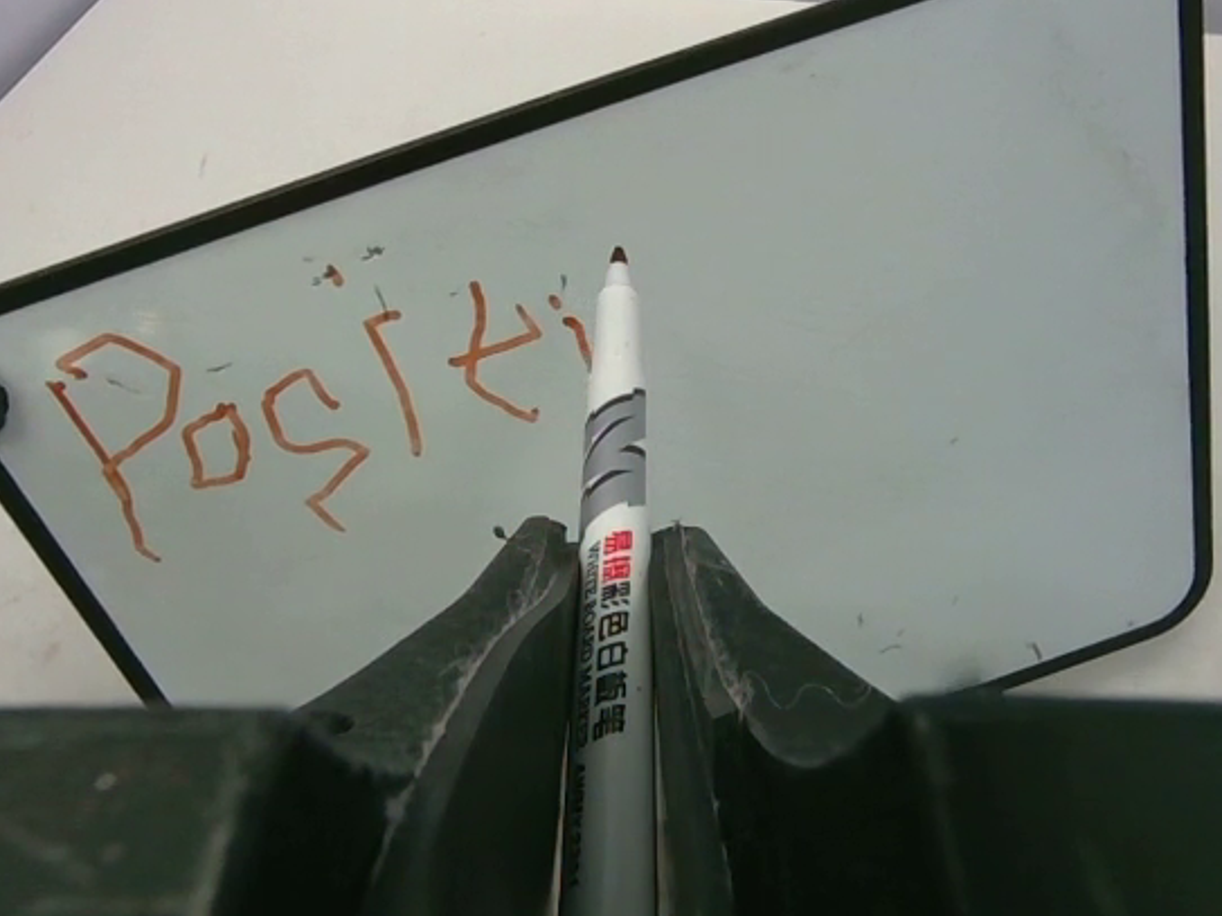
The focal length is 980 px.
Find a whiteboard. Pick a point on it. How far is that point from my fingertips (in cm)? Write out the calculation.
Where the fingertips would meet: at (611, 541), depth ≈ 14.9 cm
Whiteboard: at (887, 181), depth ≈ 22.6 cm
Forward = object depth - fingertip depth = 22.6 - 14.9 = 7.7 cm
Right of the fingertips ≈ 6.2 cm
Down from the fingertips ≈ -7.4 cm
Distance = √(forward² + right² + down²) = √(7.7² + 6.2² + (-7.4)²) = 12.3 cm
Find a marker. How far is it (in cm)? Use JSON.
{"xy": [622, 860], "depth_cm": 9.6}
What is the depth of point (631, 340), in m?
0.16
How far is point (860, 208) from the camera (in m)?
0.23
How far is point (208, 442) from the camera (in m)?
0.23
